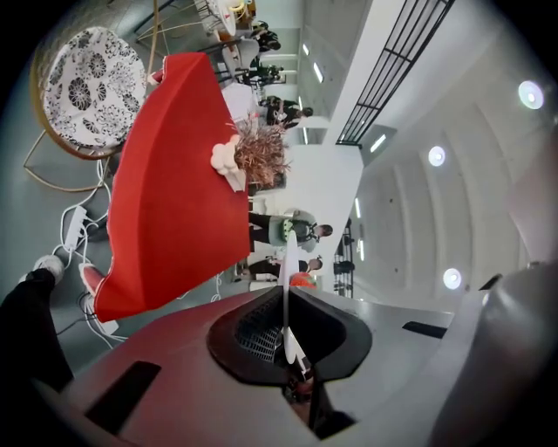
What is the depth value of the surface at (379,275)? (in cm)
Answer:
around 456.7 centimeters
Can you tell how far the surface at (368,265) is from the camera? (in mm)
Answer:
around 5186 millimeters
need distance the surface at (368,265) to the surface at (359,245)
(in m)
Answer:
around 1.104 meters
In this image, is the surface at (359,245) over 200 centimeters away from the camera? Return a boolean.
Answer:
true
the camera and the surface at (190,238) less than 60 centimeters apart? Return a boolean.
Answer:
true
